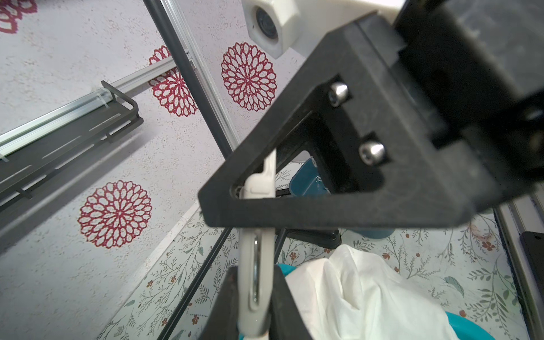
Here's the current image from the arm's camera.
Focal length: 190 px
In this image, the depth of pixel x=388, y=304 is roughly 8 in.
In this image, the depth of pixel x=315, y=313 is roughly 9 in.
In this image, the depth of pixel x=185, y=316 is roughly 16 in.
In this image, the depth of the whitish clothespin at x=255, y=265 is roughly 3 in.
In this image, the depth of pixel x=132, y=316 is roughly 18 in.
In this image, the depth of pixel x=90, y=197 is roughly 18 in.
